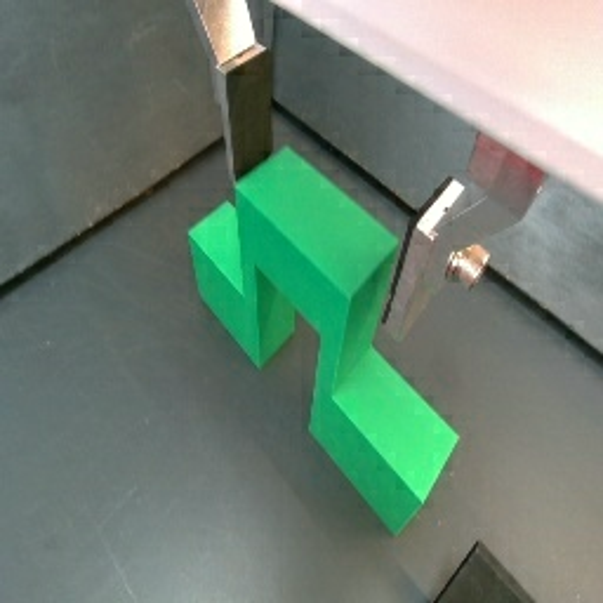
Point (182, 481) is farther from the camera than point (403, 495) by 0.03 meters.
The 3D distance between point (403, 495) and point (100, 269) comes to 0.22 meters.
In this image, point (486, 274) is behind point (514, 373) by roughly 0.04 meters.
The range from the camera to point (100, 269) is 0.25 meters.
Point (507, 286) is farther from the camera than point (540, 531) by 0.08 meters.
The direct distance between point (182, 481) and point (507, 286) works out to 0.24 meters.
